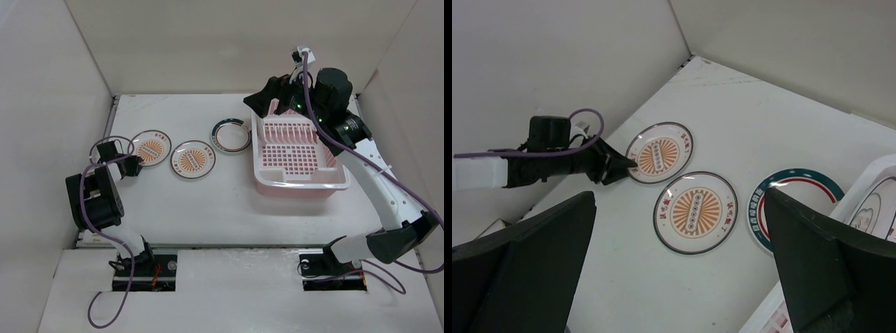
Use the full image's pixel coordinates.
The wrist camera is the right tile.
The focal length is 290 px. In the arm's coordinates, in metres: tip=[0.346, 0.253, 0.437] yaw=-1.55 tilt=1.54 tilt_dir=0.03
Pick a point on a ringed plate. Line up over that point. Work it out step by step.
Ringed plate: at (874, 207)
Spot straight below the gripper: (763, 322)
Error right in the image ≈ 0.180 m
Error up in the image ≈ 0.112 m
Image right, in the arm's axes = (cos(yaw), sin(yaw)) = (cos(-1.55), sin(-1.55)) = (0.021, -1.000)
Image up, in the arm's axes = (-sin(yaw), cos(yaw)) = (1.000, 0.021)
Move = error right · image right + error up · image up = 0.180 · (0.021, -1.000) + 0.112 · (1.000, 0.021) = (0.116, -0.178) m
New position = tip + move = (0.346, 0.253) + (0.116, -0.178) = (0.462, 0.075) m
Length of the move = √(0.116² + (-0.178)²) = 0.212 m
Lined up before the move (within 0.02 m)? 0.212 ≥ 0.02, so no
